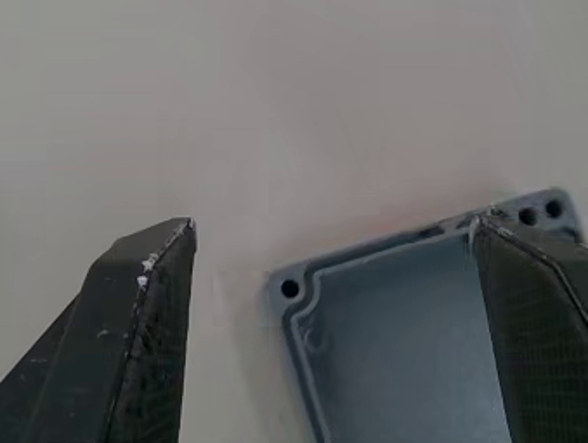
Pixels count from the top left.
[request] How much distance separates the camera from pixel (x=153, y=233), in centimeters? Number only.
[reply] 8.8
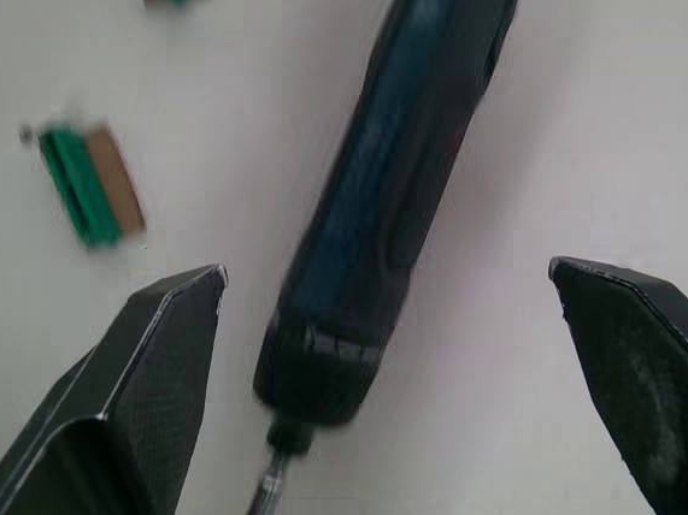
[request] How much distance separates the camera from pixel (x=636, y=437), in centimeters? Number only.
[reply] 7.3
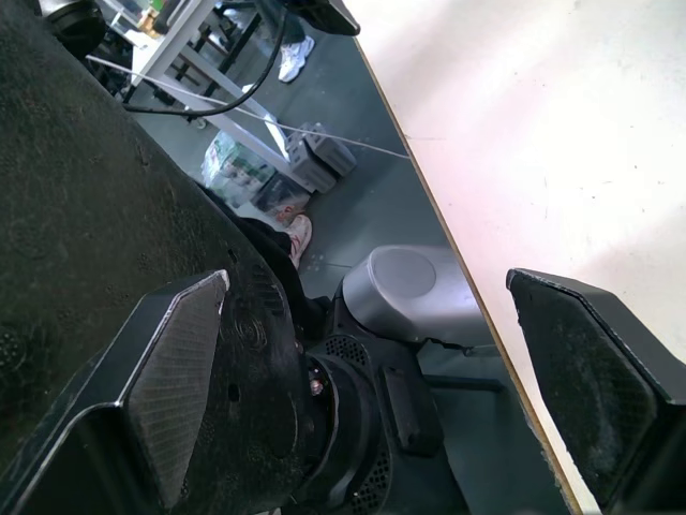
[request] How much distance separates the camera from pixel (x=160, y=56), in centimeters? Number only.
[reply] 102.3
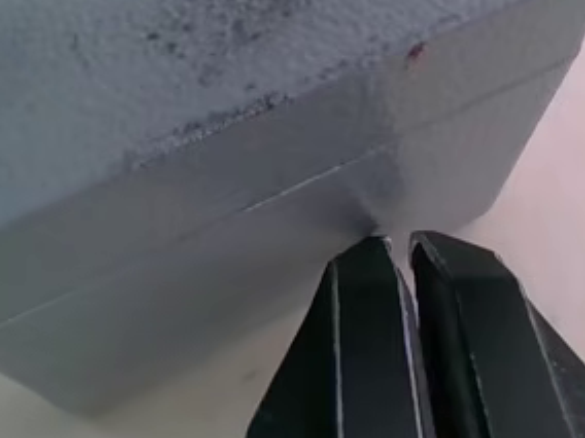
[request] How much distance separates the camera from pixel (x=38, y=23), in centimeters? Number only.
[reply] 7.6
